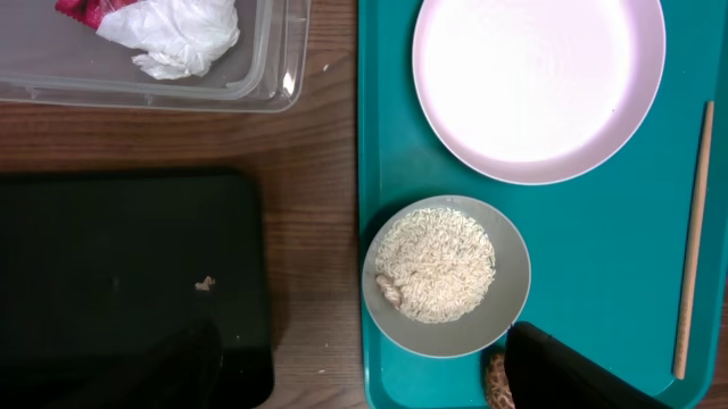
To put the small crumb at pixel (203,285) where the pale pink plate at pixel (539,69) is, should it go right or left in the photo?
right
In terms of horizontal position, is the gripper to the right of the teal tray at pixel (600,222)?
Nope
Can you tell me whether the gripper should move up or down in the image to get closer to the pale pink plate at pixel (539,69)?
up
Which direction on screen, down or up, brings the small crumb to the pale pink plate at pixel (539,69)?
up
Ignoring horizontal offset, is the teal tray at pixel (600,222) down or up from the pale pink plate at pixel (539,69) in the frame?
down
